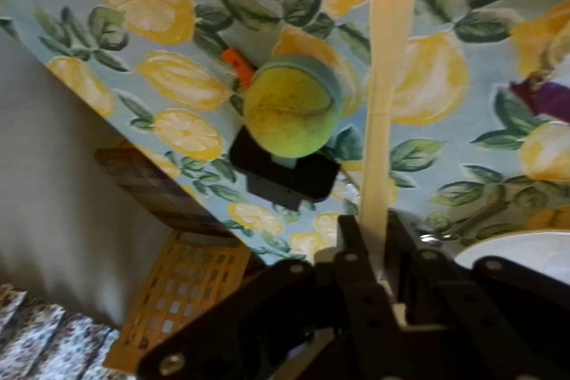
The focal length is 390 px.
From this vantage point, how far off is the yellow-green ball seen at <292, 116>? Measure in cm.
25.0 cm

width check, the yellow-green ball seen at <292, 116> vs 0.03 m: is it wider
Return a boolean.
true

